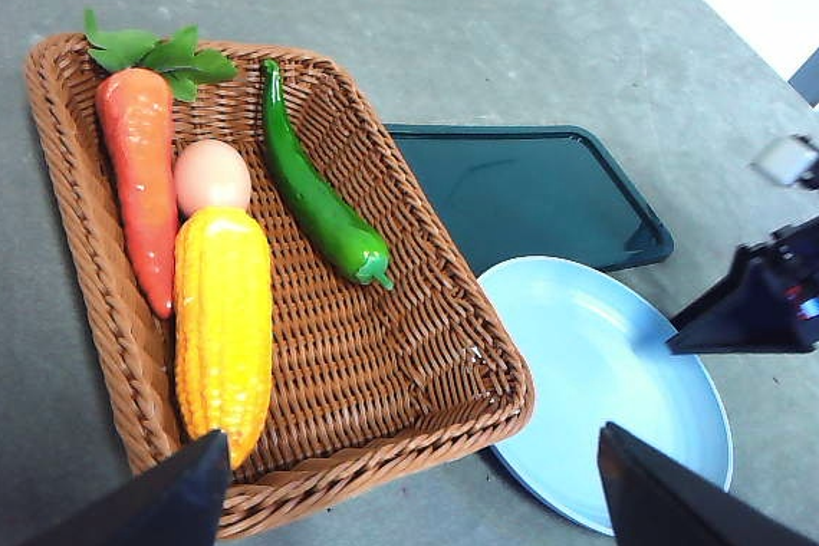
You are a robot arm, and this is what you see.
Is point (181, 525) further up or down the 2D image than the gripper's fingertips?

down

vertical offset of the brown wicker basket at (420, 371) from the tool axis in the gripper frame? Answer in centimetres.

down by 10.7

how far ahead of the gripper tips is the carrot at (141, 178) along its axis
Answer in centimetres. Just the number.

23.8

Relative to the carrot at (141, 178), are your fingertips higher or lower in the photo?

lower

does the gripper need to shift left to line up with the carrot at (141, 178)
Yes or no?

yes

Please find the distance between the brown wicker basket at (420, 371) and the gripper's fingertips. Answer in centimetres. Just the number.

25.5

